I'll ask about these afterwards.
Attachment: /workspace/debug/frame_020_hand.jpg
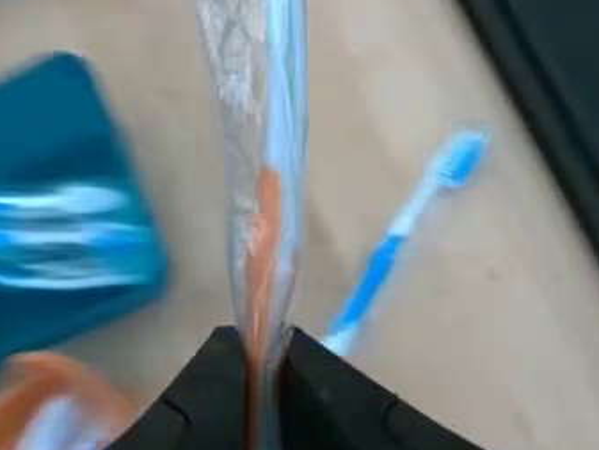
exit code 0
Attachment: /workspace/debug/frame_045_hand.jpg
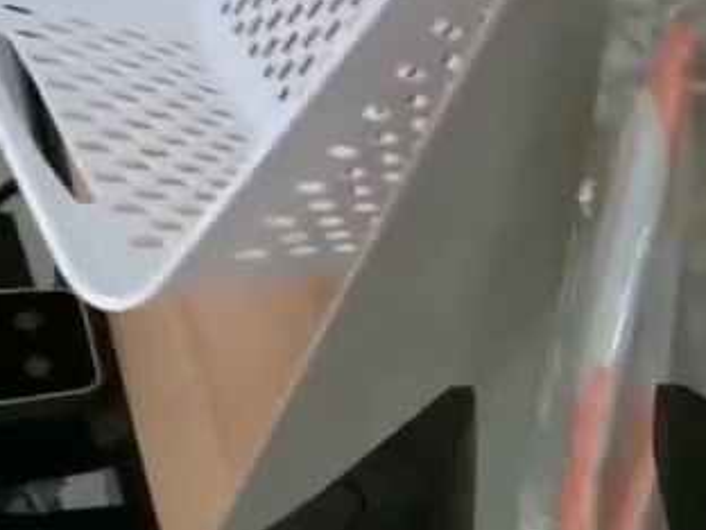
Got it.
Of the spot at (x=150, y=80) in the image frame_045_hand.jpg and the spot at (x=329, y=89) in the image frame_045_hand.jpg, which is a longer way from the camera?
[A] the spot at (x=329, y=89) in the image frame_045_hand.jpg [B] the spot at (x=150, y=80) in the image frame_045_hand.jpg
[B] the spot at (x=150, y=80) in the image frame_045_hand.jpg

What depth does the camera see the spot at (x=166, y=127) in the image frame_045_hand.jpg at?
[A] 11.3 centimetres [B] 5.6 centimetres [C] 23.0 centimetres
[C] 23.0 centimetres

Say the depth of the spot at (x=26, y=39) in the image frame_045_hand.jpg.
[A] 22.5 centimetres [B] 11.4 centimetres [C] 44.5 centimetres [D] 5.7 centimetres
[A] 22.5 centimetres

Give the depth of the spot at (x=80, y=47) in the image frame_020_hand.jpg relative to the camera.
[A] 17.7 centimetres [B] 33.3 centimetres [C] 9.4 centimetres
[B] 33.3 centimetres

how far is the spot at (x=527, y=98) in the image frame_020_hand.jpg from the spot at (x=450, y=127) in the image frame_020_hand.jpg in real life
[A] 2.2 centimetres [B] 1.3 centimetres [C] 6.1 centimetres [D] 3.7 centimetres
[D] 3.7 centimetres

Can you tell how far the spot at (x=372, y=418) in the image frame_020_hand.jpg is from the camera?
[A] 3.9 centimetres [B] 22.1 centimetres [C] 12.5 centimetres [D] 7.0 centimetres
[D] 7.0 centimetres

